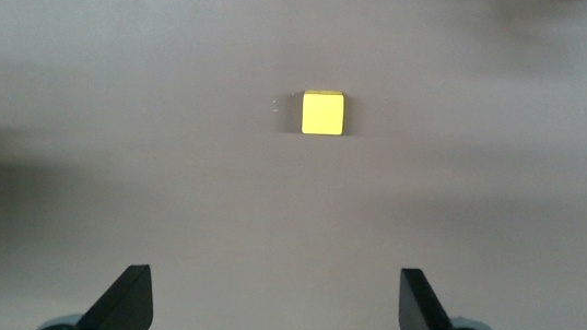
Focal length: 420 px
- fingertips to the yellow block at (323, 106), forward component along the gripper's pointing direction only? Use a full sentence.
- Counting only the direction the gripper points, the yellow block at (323, 106) is ahead of the jaw tips by 35.0 cm.
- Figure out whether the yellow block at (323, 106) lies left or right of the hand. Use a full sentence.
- Relative to the end effector, the yellow block at (323, 106) falls on the right.
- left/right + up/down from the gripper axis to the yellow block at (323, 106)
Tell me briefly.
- Go 3.2 cm to the right and 4.2 cm up.
